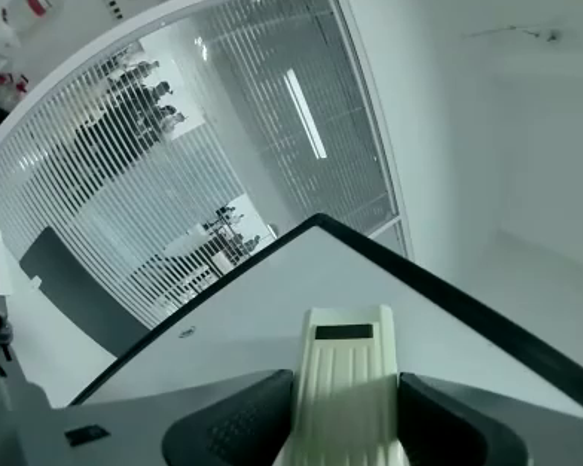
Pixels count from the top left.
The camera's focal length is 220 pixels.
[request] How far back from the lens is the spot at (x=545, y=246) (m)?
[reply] I'd say 1.232 meters.
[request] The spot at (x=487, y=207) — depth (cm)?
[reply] The depth is 146.3 centimeters.
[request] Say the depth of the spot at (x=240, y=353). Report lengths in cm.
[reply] I'd say 17.5 centimeters.
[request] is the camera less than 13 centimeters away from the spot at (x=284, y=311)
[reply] no
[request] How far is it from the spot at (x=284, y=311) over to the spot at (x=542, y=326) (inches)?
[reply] It comes to 83.4 inches.
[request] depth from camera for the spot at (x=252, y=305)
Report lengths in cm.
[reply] The depth is 21.7 centimeters.
